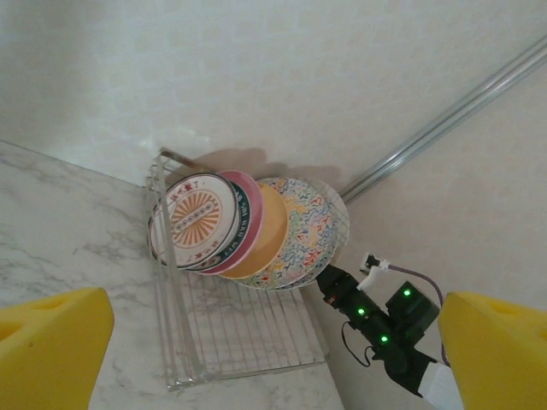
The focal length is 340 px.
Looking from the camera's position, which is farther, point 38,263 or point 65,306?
point 38,263

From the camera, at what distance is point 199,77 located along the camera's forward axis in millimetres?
529

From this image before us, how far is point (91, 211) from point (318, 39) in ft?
1.534

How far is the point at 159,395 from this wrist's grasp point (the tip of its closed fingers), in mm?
459

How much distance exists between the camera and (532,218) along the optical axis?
656mm

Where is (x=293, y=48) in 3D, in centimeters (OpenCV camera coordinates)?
(3.4, -25.0, 53.5)

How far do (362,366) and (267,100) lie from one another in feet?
2.106

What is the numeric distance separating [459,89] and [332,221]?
42.6cm

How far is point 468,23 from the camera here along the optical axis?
60.5 cm

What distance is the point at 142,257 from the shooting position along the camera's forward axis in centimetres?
57.8

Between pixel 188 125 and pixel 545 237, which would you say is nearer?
pixel 188 125

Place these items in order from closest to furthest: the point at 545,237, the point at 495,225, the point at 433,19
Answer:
the point at 433,19
the point at 545,237
the point at 495,225

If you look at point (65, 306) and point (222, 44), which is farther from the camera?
point (222, 44)

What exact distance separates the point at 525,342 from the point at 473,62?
79.5 cm

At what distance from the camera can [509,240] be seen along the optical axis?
0.671m

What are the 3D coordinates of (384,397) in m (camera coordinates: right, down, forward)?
(0.250, 0.434, 0.740)

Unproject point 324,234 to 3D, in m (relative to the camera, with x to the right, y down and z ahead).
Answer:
(0.103, 0.061, 0.662)

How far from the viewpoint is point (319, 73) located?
590 millimetres

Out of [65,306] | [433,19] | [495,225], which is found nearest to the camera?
[65,306]

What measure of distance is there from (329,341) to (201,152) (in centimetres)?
57.6

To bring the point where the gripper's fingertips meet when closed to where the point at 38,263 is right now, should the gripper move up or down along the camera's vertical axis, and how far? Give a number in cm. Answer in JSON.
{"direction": "down", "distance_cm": 5.1}

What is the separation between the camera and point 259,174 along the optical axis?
76.4 centimetres

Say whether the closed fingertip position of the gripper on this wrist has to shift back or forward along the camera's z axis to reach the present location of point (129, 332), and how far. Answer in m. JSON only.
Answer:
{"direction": "forward", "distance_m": 0.385}

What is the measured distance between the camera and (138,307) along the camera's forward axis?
0.515m

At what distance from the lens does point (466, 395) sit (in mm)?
83

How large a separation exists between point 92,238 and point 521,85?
0.917m

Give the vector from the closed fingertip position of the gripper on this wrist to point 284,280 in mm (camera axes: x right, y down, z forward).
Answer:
(21, 116, 539)
